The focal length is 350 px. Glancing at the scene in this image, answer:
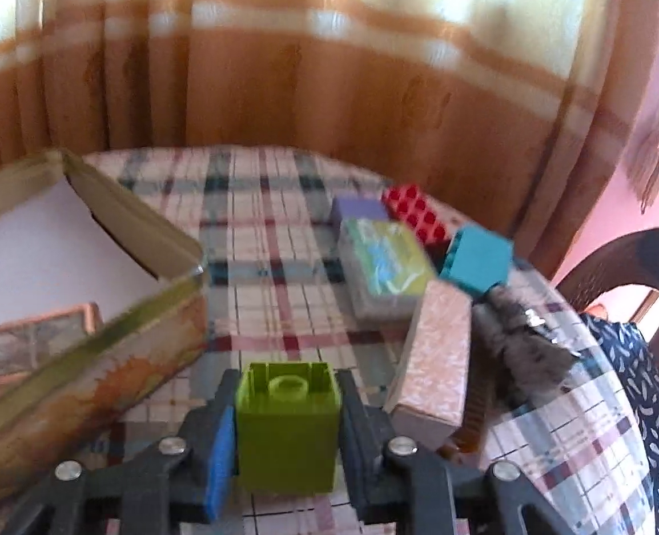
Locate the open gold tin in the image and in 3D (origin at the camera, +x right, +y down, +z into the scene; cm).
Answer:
[29, 404], at (-9.3, 4.2, 7.3)

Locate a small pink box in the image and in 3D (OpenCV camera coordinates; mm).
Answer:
(29, 348), at (-126, 32, 104)

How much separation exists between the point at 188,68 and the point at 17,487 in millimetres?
487

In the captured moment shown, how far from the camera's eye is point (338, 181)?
313mm

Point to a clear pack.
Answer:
(382, 266)

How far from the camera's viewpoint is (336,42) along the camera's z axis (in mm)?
362

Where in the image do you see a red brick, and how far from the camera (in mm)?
(413,210), 267 mm

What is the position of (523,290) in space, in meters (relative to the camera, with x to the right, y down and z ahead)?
(0.152, 0.015, 0.242)

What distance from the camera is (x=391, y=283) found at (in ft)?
0.622

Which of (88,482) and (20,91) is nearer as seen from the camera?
(88,482)

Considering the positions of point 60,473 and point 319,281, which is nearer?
point 60,473

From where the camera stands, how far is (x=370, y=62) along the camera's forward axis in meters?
0.416

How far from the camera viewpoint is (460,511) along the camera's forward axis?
6.4cm

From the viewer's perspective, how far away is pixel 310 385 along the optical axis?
11.1cm

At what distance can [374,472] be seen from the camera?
0.071 metres

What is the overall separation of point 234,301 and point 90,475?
135 millimetres

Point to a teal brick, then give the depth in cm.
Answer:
[477, 258], 21.3 cm

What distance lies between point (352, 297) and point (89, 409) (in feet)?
0.490

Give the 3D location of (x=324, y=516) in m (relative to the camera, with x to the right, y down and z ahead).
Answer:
(0.001, 0.095, 0.110)

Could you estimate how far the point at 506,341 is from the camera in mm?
158

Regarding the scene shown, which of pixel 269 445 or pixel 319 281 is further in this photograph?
pixel 319 281

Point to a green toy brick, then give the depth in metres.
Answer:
[288, 426], 0.098 metres

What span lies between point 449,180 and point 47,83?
2.238ft
